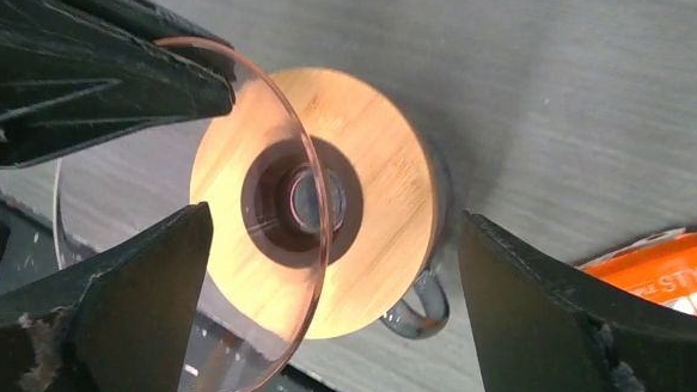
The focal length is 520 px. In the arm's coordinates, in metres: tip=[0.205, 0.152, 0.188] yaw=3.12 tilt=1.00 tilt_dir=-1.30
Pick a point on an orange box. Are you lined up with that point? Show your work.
Orange box: at (689, 270)
Spot straight below the gripper: (403, 208)
Gap right in the picture ≈ 0.115 m
Gap up in the picture ≈ -0.031 m
Picture right, in the arm's axes = (cos(yaw), sin(yaw)) = (cos(3.12), sin(3.12)) = (-1.000, 0.022)
Picture up, in the arm's axes = (-sin(yaw), cos(yaw)) = (-0.022, -1.000)
Move = gap right · picture right + gap up · picture up = 0.115 · (-1.000, 0.022) + (-0.031) · (-0.022, -1.000) = (-0.114, 0.034) m
Target = tip + move = (0.205, 0.152) + (-0.114, 0.034) = (0.091, 0.186) m
Distance to move = √((-0.114)² + 0.034²) = 0.119 m
Lined up (within 0.02 m)? 0.119 ≥ 0.02, so no
